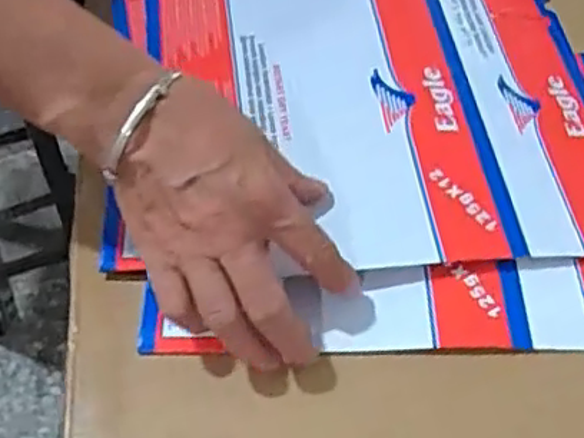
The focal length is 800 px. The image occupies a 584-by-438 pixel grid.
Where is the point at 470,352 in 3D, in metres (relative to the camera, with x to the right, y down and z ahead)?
(0.093, 0.070, 0.415)

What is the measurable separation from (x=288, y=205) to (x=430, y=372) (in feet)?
0.38

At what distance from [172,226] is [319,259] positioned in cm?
7.3

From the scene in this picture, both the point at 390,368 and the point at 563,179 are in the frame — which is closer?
the point at 390,368

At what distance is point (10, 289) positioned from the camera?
1226mm

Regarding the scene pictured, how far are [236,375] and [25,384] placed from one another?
842 millimetres

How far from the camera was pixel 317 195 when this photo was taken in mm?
443

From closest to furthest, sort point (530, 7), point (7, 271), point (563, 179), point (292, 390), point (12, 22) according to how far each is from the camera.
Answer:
point (12, 22) < point (292, 390) < point (563, 179) < point (530, 7) < point (7, 271)

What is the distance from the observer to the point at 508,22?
56.4 centimetres

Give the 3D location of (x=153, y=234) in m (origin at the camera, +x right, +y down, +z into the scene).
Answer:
(-0.066, 0.007, 0.385)

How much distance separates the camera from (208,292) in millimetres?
384

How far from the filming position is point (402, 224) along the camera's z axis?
1.463ft

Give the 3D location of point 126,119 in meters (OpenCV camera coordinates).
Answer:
(-0.076, -0.046, 0.372)

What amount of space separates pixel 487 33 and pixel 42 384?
2.837 ft

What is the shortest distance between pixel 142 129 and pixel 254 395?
0.14 metres

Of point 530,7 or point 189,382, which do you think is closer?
point 189,382

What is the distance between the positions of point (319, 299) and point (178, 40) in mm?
200

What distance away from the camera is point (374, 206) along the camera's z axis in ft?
1.49

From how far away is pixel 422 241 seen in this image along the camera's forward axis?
1.446ft

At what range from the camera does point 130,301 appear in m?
0.43

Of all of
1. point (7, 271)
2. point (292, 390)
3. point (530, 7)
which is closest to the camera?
point (292, 390)

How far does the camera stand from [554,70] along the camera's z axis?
1.760ft

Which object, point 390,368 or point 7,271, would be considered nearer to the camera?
point 390,368
